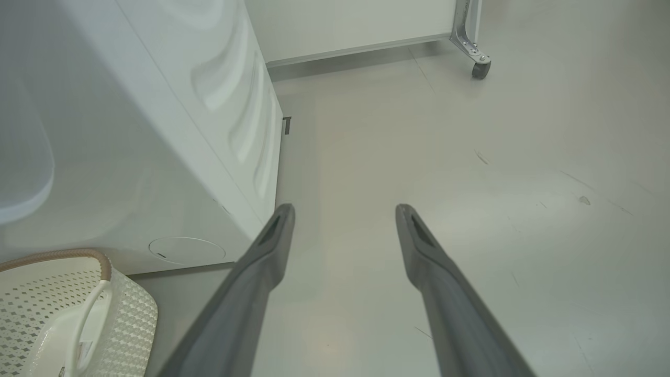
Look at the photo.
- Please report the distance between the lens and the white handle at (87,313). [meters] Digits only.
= 0.291
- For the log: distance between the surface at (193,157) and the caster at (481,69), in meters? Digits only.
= 0.835
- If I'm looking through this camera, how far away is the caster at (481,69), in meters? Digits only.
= 0.743
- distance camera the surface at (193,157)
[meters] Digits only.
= 0.278
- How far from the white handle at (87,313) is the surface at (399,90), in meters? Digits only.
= 0.855
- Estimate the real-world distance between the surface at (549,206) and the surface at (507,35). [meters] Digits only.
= 0.816
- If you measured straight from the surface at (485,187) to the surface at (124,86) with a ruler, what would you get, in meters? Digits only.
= 0.574
